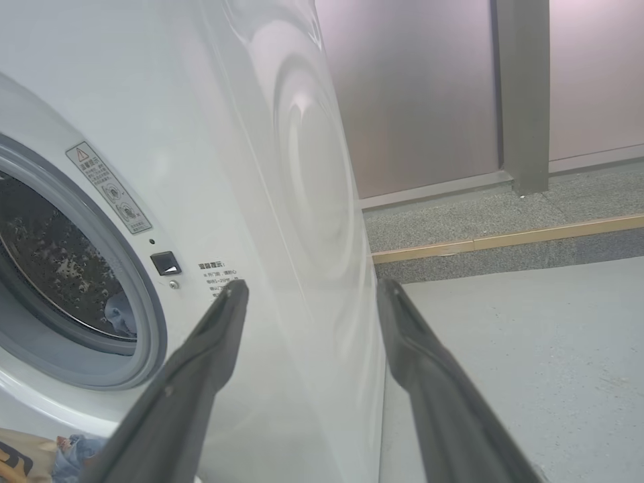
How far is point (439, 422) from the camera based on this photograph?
0.069m

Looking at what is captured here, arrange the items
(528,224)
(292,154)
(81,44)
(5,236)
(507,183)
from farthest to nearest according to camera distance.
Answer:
(507,183) > (528,224) > (5,236) > (292,154) > (81,44)

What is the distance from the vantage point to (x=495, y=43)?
38.81 inches

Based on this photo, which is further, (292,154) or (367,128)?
(367,128)

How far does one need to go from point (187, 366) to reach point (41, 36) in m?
0.245

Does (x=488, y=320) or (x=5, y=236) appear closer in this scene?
(x=5, y=236)

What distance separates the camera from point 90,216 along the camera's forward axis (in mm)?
278

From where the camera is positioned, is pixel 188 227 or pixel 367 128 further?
pixel 367 128

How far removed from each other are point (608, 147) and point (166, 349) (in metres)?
1.328

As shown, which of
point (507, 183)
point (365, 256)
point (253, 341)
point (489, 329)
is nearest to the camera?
point (253, 341)

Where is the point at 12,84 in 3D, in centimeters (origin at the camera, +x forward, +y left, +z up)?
(22.1, 22.2, 11.2)

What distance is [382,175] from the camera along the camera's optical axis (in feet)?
4.038

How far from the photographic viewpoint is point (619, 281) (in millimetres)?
763

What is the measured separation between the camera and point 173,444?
0.063m

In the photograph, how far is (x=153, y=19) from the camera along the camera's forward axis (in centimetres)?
17.9

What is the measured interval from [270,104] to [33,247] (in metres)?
0.454

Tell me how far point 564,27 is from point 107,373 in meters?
1.334

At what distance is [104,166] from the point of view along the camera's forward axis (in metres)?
0.251

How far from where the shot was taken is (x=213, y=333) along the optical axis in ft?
0.282

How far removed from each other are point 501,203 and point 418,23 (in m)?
0.602

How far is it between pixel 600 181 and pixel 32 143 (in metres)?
1.267

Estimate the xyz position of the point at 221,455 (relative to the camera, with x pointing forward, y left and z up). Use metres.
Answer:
(0.394, 0.123, -0.260)

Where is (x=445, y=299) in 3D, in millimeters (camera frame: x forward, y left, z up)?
(875, -324, -153)
